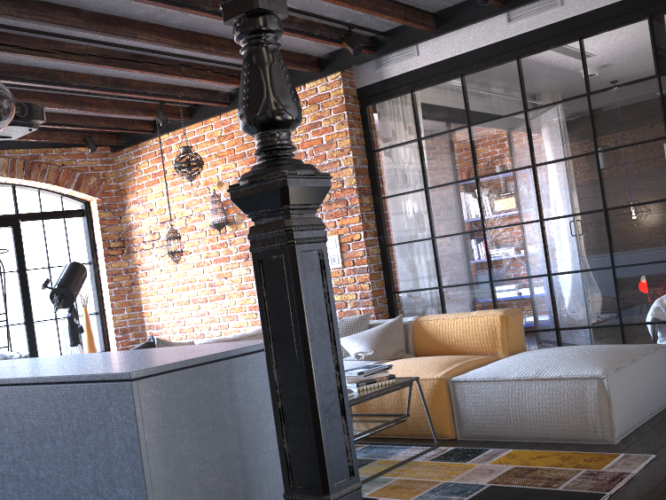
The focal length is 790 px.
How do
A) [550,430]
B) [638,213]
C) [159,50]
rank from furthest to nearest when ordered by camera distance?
[159,50], [638,213], [550,430]

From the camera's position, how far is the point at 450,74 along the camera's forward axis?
5796 mm

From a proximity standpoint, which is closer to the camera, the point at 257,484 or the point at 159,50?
the point at 257,484

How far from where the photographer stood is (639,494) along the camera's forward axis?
3.11 metres

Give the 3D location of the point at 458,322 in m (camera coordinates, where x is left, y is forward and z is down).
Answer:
(-0.83, 5.26, 0.48)

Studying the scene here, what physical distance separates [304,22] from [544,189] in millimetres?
1958

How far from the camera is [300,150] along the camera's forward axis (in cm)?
645

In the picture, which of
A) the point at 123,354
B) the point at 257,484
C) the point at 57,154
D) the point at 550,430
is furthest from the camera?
the point at 57,154

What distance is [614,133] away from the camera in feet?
16.8

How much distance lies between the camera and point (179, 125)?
7.24 m

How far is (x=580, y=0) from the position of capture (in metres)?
5.19

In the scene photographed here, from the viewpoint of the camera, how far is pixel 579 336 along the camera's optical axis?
5.34 m

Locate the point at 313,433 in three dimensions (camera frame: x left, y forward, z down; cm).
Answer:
(5, 191, 45)

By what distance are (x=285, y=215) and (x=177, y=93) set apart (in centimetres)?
473

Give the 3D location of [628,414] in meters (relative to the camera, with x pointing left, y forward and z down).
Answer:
(-1.49, 4.05, 0.83)

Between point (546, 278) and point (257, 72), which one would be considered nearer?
point (257, 72)

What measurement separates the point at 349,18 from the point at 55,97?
7.84 ft

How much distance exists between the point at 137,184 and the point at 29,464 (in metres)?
5.80

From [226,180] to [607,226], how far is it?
10.8 feet

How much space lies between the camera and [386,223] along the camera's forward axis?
622cm

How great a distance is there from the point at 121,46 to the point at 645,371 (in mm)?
3776

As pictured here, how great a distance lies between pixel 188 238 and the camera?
289 inches

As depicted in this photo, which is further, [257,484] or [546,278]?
[546,278]
